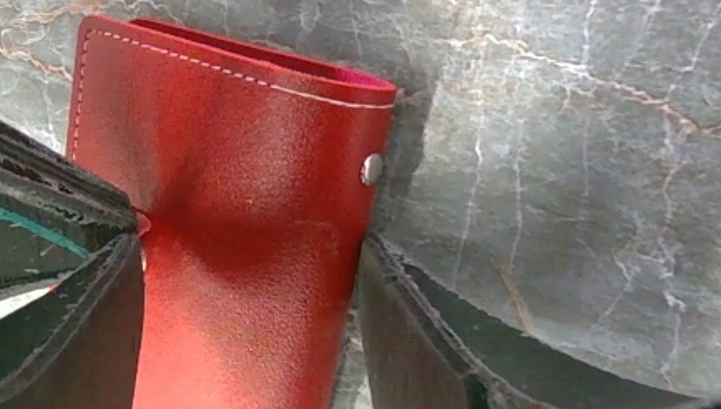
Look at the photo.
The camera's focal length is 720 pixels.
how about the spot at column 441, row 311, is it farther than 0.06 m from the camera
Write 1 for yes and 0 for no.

1

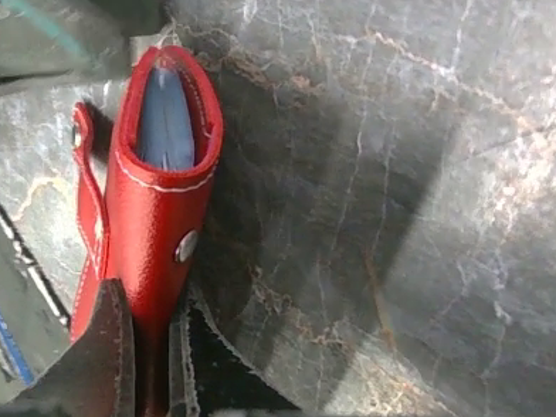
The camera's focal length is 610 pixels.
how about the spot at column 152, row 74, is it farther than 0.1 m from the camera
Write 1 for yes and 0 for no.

1

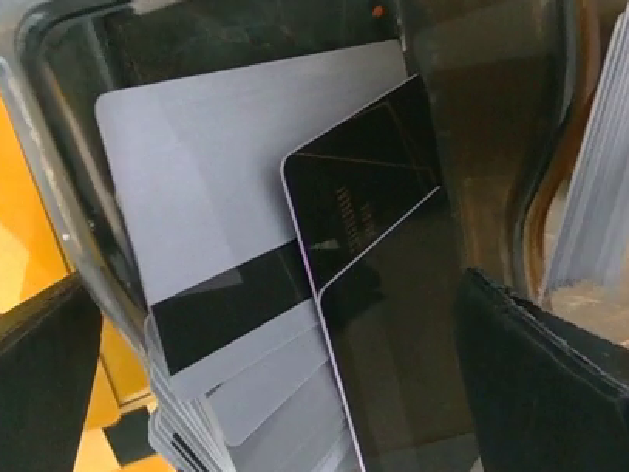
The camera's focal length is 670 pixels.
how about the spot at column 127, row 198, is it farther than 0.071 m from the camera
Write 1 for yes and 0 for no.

1

